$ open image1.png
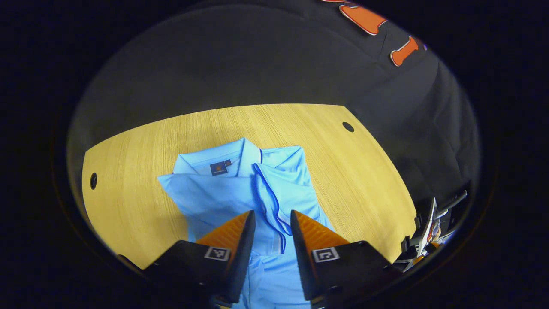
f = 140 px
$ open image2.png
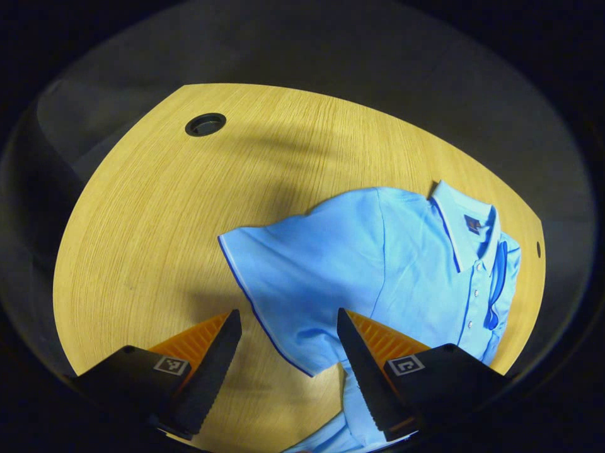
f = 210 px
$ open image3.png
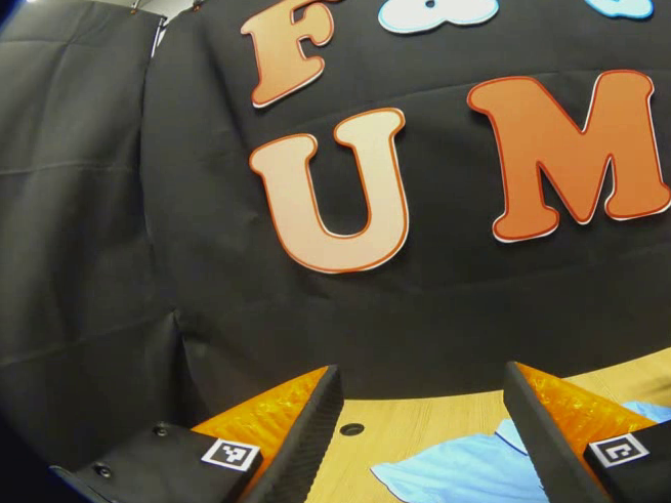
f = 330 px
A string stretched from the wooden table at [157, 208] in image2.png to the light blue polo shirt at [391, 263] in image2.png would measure 9 in.
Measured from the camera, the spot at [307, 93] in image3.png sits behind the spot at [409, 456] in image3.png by 4 in.
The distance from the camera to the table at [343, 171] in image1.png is 12 in.
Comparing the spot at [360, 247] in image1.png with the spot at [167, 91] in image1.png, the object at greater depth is the spot at [167, 91] in image1.png.
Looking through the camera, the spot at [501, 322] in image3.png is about 22 in away.
